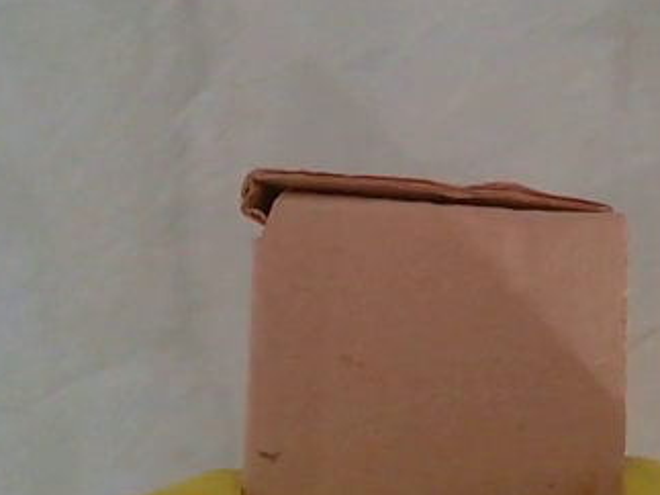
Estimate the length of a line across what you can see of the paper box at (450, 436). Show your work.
Physical size: about 4.0 cm
Edges: (249, 434), (625, 439)
Apparent size = sqrt((625 - 249)^2 + (439 - 434)^2) = 376 px
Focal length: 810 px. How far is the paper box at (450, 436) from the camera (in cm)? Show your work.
Distance from the camera = focal length * physical size / apparent size = 810 * 4.0 / 376 = 8.6 cm
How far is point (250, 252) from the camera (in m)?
0.202
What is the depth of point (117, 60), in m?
0.212
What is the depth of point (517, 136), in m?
0.189
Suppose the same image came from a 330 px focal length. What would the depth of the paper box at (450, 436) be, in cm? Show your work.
Distance from the camera = focal length * physical size / apparent size = 330 * 4.0 / 376 = 3.5 cm
